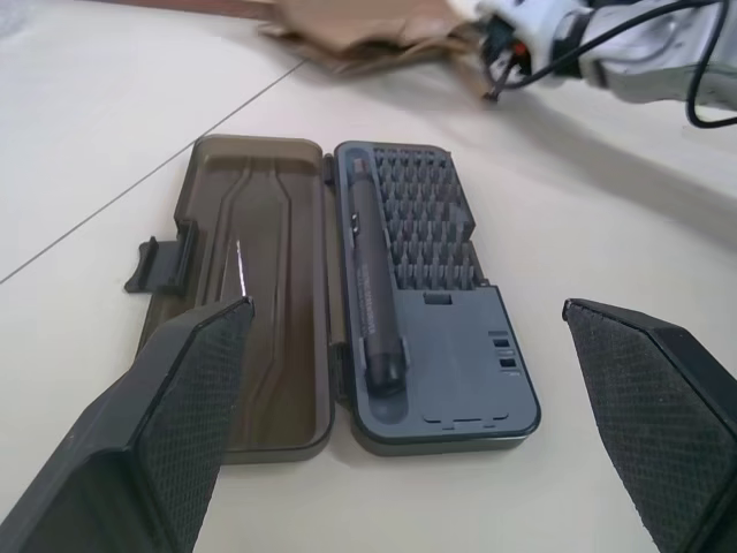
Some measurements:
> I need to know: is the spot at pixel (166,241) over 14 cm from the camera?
Yes
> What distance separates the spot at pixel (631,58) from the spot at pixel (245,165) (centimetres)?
Estimated: 27.1 cm.
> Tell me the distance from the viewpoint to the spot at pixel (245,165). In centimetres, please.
Depth: 28.8 cm.
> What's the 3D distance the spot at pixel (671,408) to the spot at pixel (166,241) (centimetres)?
I get 23.5 cm.
